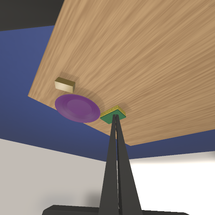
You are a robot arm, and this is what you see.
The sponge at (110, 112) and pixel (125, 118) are 4 inches apart.
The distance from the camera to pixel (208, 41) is 6 inches.
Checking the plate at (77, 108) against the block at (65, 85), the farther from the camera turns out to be the plate.
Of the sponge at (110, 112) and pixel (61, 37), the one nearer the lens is pixel (61, 37).
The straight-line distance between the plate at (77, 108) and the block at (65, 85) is 5 inches.
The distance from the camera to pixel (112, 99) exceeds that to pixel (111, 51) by 4 inches.
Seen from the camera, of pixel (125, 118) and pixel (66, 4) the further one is pixel (125, 118).
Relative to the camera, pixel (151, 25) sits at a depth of 6 inches.
